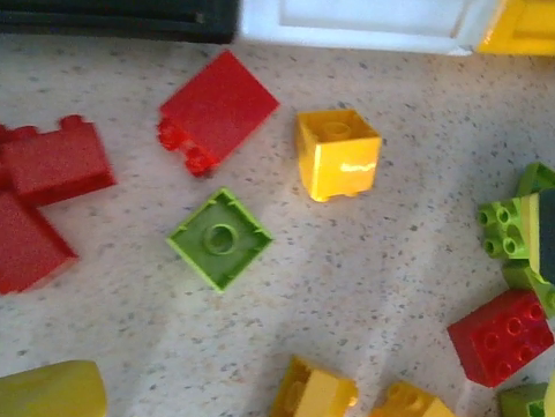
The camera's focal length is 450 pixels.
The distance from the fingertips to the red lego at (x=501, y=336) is 17 cm.
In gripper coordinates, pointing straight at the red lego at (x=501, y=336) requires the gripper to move down.
